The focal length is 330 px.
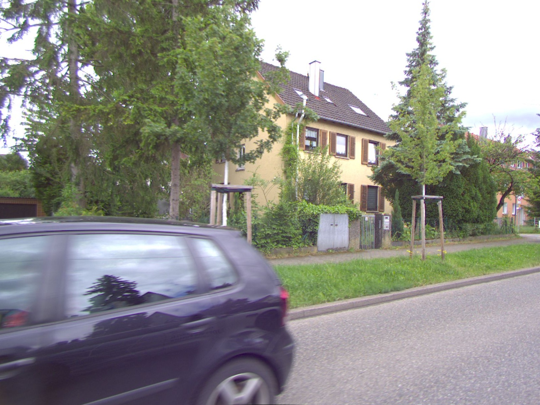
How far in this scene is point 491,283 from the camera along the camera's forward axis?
7.04 meters

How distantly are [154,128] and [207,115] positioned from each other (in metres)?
0.95

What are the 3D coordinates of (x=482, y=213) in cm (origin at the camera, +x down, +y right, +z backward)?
(52, 1035, -1624)

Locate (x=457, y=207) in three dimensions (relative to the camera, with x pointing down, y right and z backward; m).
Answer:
(0.20, 8.46, -15.08)

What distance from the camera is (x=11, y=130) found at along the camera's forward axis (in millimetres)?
10138

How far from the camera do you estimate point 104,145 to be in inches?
418

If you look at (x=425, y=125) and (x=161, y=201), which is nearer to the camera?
(x=425, y=125)

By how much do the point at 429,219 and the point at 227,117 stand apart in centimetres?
1308

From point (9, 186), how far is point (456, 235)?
131 ft

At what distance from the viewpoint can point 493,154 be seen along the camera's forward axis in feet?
57.5

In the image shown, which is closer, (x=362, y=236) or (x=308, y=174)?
(x=308, y=174)

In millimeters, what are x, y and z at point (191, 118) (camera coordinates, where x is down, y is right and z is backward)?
(-1587, -1539, -6534)

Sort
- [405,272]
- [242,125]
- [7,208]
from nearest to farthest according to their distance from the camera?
1. [242,125]
2. [405,272]
3. [7,208]

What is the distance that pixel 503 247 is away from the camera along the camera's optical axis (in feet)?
36.2

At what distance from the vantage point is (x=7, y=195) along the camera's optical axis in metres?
24.0

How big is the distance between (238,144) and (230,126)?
35 cm

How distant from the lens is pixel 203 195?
1618 cm

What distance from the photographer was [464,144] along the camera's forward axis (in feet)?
51.3

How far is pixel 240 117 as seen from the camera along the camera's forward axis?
5.36 m

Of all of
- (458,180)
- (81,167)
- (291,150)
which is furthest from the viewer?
(291,150)

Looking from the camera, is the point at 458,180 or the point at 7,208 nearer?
the point at 458,180

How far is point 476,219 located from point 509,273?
30.0 feet

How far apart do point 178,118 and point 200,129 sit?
5.58ft
